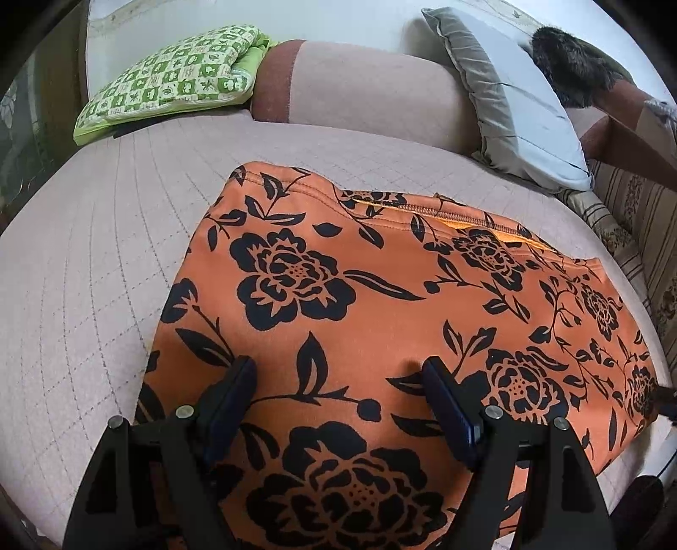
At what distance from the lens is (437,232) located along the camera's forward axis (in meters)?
0.232

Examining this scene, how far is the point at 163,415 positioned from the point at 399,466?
0.108 m

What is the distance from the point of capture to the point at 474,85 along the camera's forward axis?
0.390m

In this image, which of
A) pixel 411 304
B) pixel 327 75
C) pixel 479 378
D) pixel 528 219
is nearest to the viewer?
pixel 479 378

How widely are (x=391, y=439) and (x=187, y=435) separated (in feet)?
0.289

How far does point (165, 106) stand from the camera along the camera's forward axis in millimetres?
361

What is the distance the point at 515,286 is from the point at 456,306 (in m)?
0.080

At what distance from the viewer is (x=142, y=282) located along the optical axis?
0.161m

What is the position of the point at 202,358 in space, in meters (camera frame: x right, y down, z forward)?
(-0.066, 0.034, 0.112)

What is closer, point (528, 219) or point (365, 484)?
point (365, 484)

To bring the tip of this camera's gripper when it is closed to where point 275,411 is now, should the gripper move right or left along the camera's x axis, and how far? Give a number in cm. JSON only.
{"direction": "left", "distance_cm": 2.9}

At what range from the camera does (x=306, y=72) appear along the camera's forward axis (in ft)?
1.401

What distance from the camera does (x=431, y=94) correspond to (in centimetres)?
43.7

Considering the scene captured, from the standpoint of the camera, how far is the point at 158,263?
0.175 meters

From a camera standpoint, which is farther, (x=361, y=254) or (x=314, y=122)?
(x=314, y=122)

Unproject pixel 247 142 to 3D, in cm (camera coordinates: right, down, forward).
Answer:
(-14.8, -23.9, 35.9)

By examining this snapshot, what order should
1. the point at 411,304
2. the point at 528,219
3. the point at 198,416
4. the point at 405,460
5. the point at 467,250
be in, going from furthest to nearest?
the point at 528,219 → the point at 467,250 → the point at 411,304 → the point at 405,460 → the point at 198,416

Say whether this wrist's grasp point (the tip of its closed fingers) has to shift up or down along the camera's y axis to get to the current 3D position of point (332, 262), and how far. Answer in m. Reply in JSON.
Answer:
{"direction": "up", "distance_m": 0.053}

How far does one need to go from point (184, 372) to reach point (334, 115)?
563 mm

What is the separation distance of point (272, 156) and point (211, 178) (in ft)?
0.324

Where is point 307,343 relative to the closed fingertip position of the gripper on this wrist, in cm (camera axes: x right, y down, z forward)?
(-1.6, -0.6, 0.3)

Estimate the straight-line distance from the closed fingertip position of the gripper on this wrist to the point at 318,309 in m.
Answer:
0.031

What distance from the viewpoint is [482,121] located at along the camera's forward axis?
1.361ft

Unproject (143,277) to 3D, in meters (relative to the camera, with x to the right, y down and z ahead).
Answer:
(-0.154, -0.009, 0.164)

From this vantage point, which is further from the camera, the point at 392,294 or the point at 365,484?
the point at 392,294

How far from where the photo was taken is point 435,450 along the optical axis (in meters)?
0.102

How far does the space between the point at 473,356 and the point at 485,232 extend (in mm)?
156
